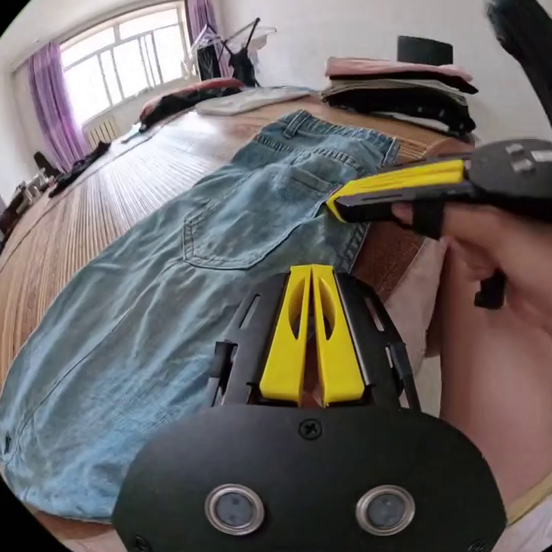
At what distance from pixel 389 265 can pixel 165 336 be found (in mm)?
401

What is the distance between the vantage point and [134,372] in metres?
0.312

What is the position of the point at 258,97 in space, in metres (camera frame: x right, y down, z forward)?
(-0.161, -1.182, 1.154)

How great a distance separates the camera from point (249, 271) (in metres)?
0.368

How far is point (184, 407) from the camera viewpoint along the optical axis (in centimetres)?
26.3

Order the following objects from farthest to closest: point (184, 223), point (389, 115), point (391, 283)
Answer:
point (389, 115) > point (184, 223) > point (391, 283)

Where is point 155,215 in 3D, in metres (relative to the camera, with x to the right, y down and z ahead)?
(-0.325, -0.154, 0.522)

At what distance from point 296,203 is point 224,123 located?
2.953 feet

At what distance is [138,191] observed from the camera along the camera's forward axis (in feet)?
2.319

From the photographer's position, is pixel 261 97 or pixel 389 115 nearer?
pixel 389 115

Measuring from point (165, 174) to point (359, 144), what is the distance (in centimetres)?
69.4

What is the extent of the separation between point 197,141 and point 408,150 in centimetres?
89.2

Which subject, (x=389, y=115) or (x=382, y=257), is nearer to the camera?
(x=382, y=257)

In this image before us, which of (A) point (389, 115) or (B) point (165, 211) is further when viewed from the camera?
(A) point (389, 115)

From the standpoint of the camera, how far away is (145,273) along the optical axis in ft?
1.374

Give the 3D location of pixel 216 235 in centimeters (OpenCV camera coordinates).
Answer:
(-12.3, -8.1, 43.4)

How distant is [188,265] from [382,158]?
1.615 ft

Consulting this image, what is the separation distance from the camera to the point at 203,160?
28.13 inches

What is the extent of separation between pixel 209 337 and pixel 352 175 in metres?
0.402

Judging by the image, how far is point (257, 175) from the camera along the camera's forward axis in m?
0.516

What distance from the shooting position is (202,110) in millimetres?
1164

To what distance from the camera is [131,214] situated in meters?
0.617

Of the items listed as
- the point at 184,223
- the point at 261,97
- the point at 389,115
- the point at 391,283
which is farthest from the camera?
the point at 261,97
